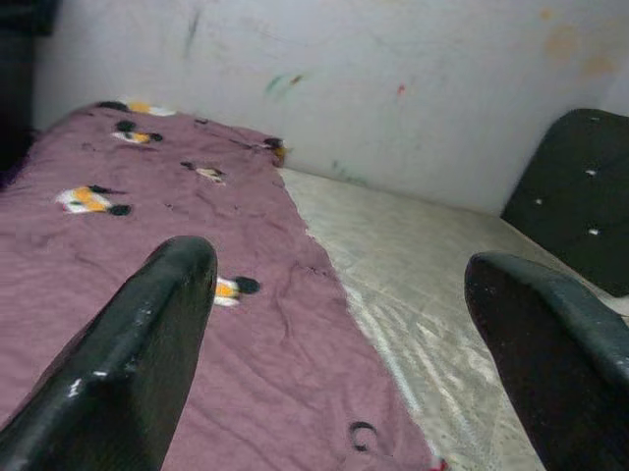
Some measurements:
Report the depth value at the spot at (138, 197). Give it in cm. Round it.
The spot at (138, 197) sits about 86 centimeters away.
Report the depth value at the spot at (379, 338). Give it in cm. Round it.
The spot at (379, 338) sits about 73 centimeters away.
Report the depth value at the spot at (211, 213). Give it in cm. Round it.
The spot at (211, 213) sits about 90 centimeters away.
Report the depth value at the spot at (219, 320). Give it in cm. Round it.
The spot at (219, 320) sits about 61 centimeters away.
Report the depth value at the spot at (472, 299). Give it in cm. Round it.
The spot at (472, 299) sits about 10 centimeters away.
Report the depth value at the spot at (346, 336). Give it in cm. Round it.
The spot at (346, 336) sits about 66 centimeters away.
